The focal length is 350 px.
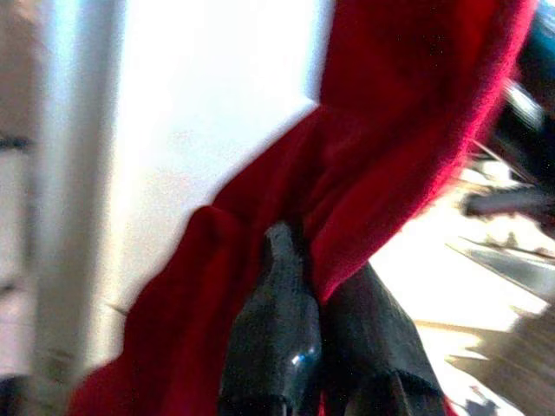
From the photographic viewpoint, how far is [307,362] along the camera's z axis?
55mm

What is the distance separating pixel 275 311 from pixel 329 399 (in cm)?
1.8

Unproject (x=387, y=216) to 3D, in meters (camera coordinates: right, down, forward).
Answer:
(0.018, 0.001, 0.060)

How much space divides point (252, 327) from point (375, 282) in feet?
0.074

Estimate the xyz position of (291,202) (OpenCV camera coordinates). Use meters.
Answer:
(0.003, -0.001, 0.101)

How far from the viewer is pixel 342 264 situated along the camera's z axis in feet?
0.206

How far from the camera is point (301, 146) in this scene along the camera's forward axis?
102mm

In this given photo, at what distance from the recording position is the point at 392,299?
62 millimetres

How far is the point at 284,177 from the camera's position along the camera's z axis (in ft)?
0.341

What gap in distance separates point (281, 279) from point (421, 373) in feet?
0.087

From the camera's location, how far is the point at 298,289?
0.202ft

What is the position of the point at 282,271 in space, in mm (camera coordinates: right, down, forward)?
(0, 12, 64)

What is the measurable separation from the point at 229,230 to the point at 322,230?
0.050 metres

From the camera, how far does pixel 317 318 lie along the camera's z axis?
60mm

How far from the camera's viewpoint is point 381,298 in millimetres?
60

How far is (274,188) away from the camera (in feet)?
0.360
